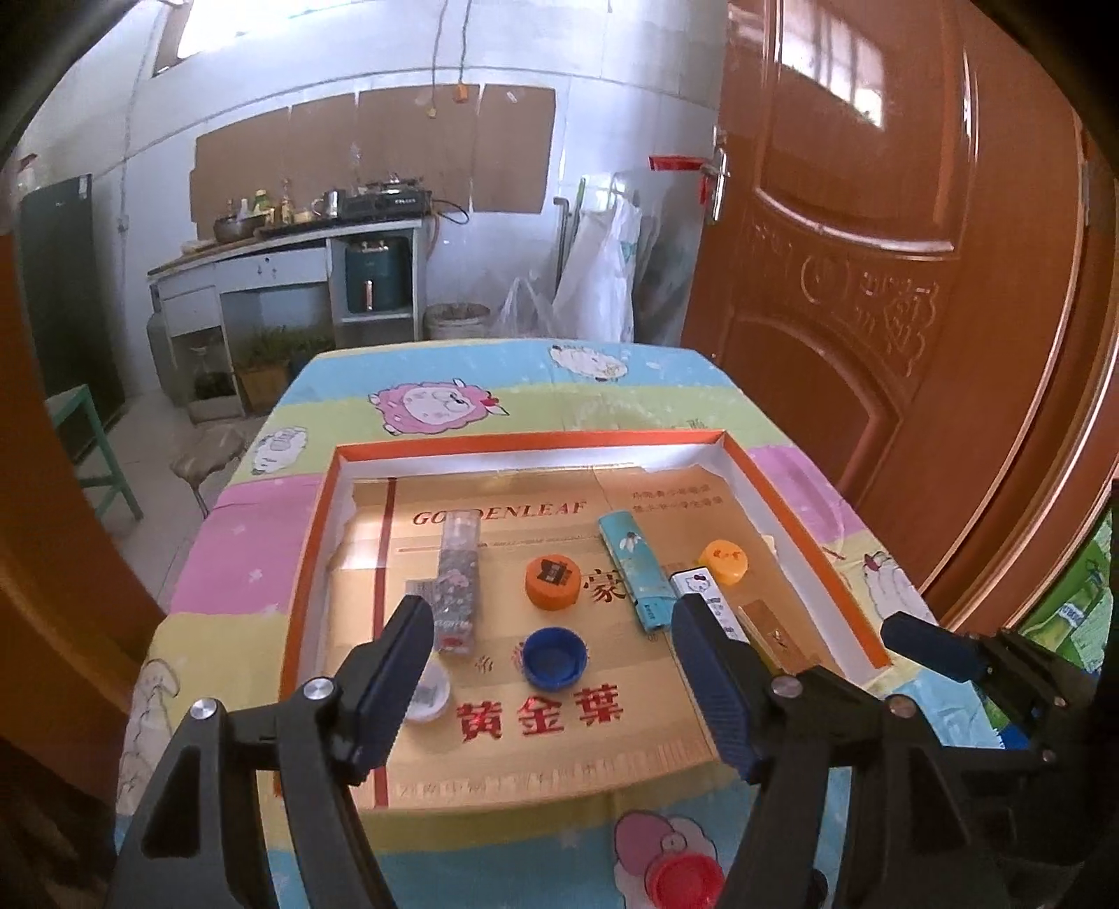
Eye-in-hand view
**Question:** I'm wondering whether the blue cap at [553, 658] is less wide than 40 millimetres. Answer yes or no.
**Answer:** yes

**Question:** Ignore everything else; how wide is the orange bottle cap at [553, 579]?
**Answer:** Roughly 29 millimetres.

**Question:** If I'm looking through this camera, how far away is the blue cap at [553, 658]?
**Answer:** Its depth is about 191 millimetres.

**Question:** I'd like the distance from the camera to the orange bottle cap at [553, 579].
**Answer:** Maybe 221 millimetres.

